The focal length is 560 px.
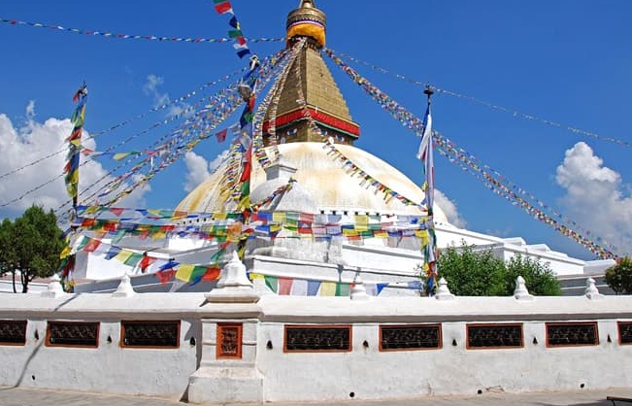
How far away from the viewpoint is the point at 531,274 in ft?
65.9

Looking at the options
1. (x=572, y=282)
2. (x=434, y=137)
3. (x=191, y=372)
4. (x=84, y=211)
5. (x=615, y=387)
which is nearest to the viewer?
(x=191, y=372)

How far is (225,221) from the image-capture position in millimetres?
25080

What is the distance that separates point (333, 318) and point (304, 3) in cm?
3729

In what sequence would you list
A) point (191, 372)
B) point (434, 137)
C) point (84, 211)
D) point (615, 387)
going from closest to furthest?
1. point (191, 372)
2. point (615, 387)
3. point (84, 211)
4. point (434, 137)

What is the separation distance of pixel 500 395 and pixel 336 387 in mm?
2893

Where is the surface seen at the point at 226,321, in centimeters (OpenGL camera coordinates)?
(-137, -182, -858)

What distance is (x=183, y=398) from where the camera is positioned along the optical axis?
856 centimetres

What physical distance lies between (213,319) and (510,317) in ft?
16.9

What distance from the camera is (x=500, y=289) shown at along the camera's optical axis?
18.6 meters

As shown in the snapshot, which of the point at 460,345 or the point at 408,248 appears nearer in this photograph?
the point at 460,345

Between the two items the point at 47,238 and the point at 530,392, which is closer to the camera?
the point at 530,392

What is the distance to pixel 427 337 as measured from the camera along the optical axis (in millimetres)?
9418

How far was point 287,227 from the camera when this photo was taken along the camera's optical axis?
1696 cm

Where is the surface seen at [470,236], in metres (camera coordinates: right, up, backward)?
(9.09, -1.97, -32.83)

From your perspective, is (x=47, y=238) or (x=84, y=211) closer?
(x=84, y=211)

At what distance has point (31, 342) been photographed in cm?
967

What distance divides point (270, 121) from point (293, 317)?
13221 mm

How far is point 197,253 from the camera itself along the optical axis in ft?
85.5

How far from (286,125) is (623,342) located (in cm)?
3164

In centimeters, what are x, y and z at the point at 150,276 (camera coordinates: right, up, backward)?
(-648, -287, -2193)

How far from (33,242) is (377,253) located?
647 inches

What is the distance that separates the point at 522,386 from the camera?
9.72 metres
